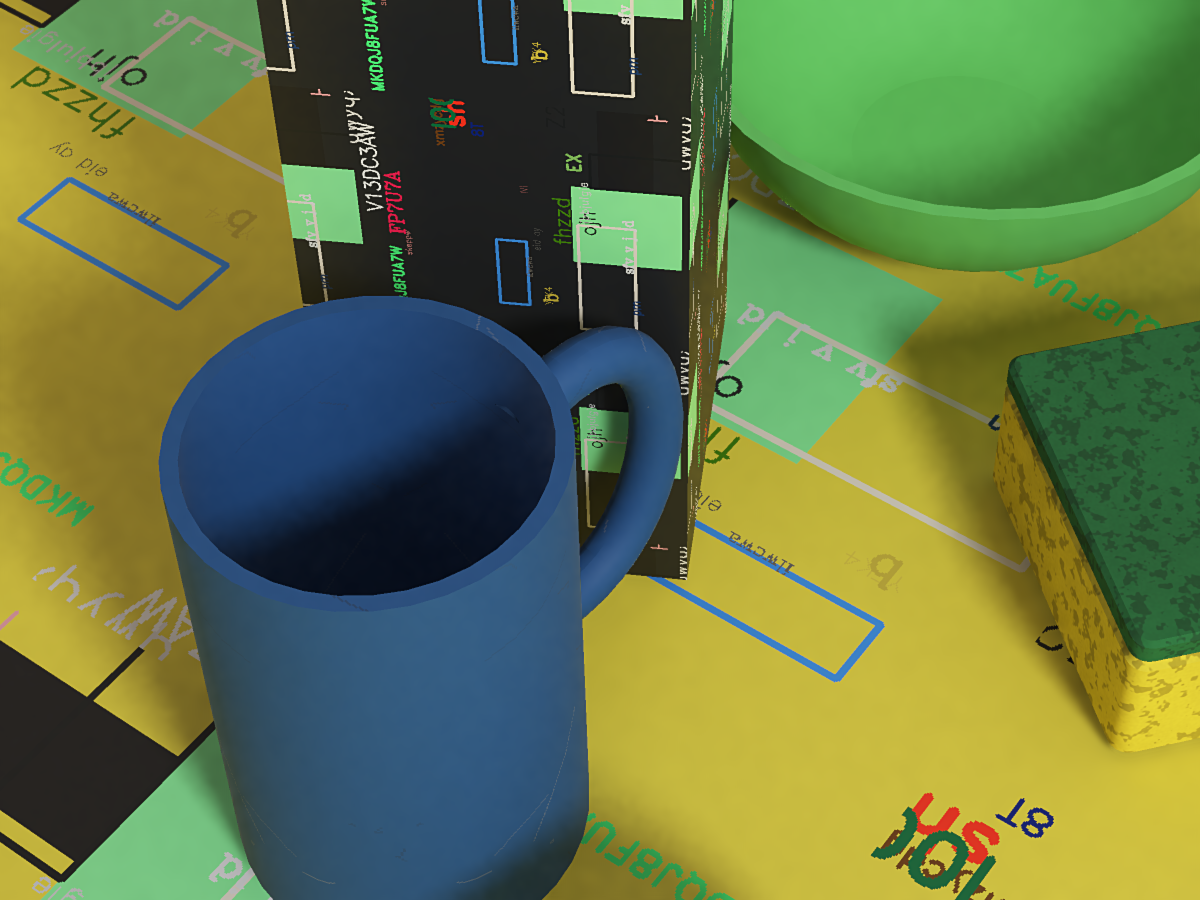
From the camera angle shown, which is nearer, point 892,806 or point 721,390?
point 892,806

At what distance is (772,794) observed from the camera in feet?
1.606

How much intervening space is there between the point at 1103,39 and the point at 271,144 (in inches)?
7.60

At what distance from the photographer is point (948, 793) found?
489 mm

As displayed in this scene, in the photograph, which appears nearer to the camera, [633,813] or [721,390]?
[633,813]

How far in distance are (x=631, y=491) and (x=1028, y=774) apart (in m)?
0.091

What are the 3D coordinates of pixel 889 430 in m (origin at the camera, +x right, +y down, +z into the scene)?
(0.060, -0.004, 0.547)

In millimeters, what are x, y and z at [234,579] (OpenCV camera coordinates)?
(-55, 20, 397)

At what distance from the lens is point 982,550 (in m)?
0.526

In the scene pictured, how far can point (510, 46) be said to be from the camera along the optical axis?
1.384 ft

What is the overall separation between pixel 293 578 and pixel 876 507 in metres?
0.126

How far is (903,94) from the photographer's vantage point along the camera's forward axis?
608 millimetres

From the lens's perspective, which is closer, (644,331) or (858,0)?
(644,331)

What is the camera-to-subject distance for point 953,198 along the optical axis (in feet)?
1.921

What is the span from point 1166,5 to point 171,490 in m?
0.290

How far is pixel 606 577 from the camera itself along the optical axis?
1.604 ft

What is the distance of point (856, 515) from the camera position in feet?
1.747

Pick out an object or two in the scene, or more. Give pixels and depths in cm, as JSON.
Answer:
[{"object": "mug", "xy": [390, 497], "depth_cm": 47.0}]
